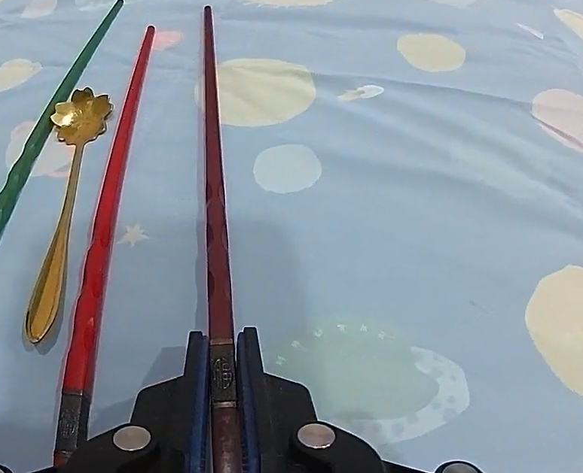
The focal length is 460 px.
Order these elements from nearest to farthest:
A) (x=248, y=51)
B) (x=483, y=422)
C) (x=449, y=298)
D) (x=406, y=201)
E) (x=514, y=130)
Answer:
(x=483, y=422) → (x=449, y=298) → (x=406, y=201) → (x=514, y=130) → (x=248, y=51)

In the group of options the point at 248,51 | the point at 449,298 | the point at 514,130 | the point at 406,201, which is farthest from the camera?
the point at 248,51

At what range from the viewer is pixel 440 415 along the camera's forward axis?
0.12 metres

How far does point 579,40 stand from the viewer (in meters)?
0.23

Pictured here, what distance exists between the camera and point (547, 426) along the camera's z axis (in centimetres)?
11.3

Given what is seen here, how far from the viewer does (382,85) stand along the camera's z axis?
197 millimetres

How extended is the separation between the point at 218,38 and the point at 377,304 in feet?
0.53

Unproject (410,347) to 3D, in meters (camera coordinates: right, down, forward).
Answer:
(0.035, 0.032, 0.129)

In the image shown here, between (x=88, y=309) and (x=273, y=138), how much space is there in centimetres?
9.4

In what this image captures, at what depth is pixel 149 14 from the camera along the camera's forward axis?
245 mm

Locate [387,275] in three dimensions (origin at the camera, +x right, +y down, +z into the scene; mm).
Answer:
(30, 12, 143)

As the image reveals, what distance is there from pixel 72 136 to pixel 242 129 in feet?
0.24

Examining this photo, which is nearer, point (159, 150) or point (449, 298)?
point (449, 298)

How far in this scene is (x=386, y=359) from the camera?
0.417 ft

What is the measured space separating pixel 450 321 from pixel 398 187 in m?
0.05

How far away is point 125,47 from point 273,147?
11.5 centimetres

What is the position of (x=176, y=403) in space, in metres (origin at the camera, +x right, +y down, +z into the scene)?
(-0.022, 0.033, 0.085)

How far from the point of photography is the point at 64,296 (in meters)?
0.14

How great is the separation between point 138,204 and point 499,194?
13.2cm

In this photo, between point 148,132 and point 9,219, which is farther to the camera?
point 148,132

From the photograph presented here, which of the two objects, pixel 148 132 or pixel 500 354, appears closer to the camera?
pixel 500 354

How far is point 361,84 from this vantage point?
0.650 feet

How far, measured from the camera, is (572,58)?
218mm
